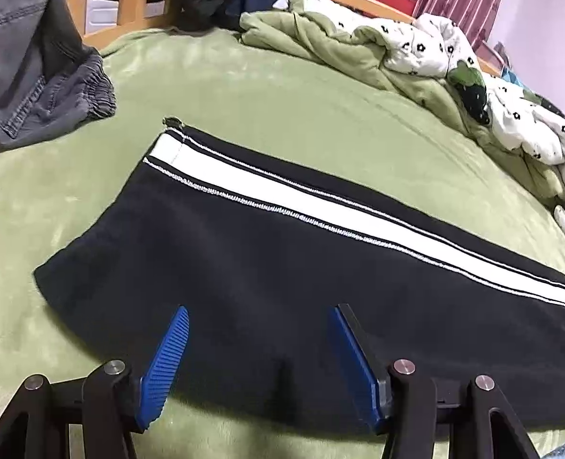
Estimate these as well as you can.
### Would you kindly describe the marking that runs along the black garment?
A broad white stripe with thin white lines on either side runs along it.

### how far apart the green bed cover at 263,105 and point 310,300
33.5 cm

### Which has the lower depth value, point 79,141 or the green bed cover at 263,105?
point 79,141

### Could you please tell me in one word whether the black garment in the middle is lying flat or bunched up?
Flat

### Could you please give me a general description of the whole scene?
A black garment with white striping is laid out on a green bed cover, with the gripper's two blue-padded fingers in front of it. A grey garment lies at the upper left, and a rumpled white and green blanket with dark printed shapes is at the upper right.

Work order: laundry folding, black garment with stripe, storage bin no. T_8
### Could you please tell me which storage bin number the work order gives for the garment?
Bin no. T_8

